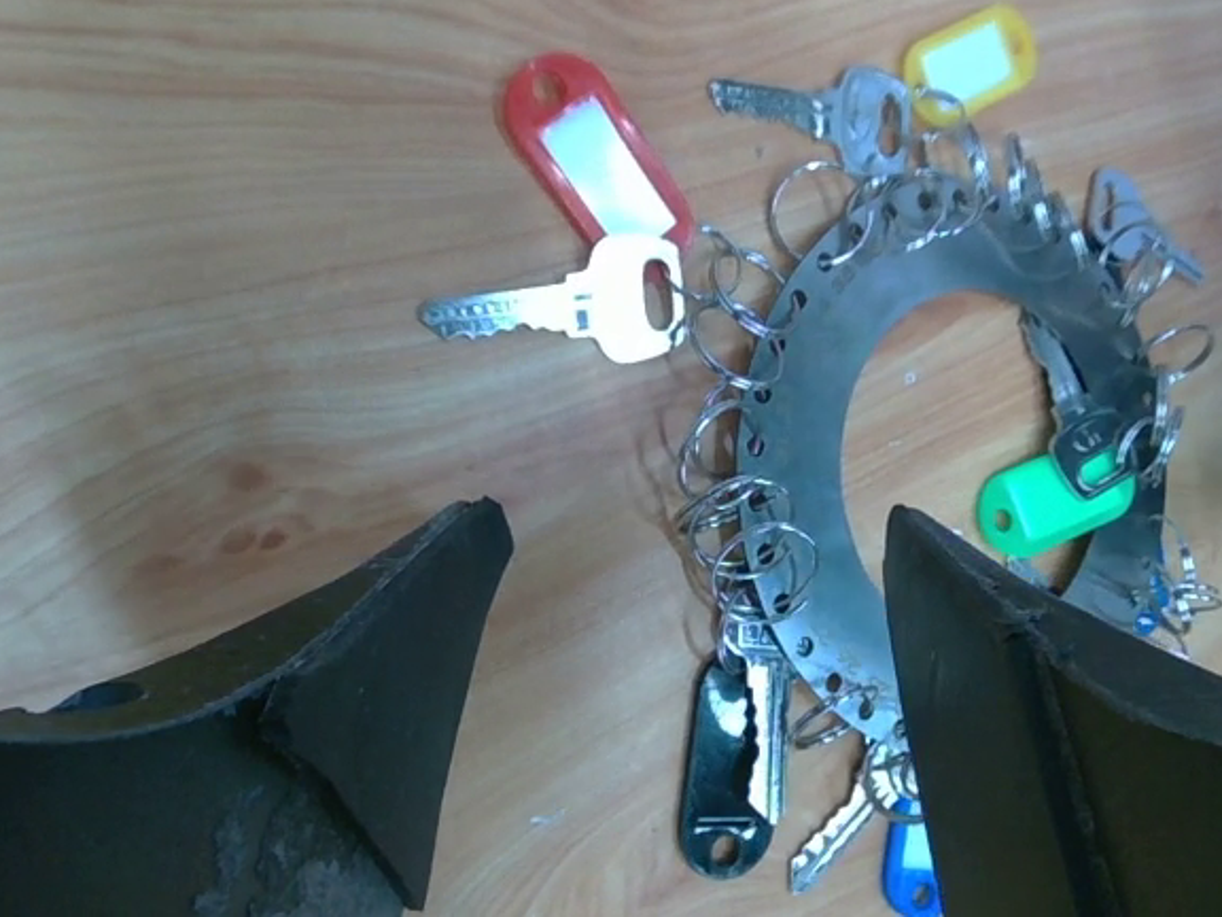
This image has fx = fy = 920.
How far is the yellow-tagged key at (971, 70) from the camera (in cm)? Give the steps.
Real span ≈ 2.1 cm
Edge pixels: (950, 27), (988, 103)
Span in pixels = √((988 − 950)² + (103 − 27)²) = 85 px
Depth = focal length × real span / span in pixels = 920 × 2.1 / 85 = 22.7 cm
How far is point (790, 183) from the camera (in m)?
0.206
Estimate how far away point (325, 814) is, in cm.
8.3
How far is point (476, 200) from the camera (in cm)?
17.3
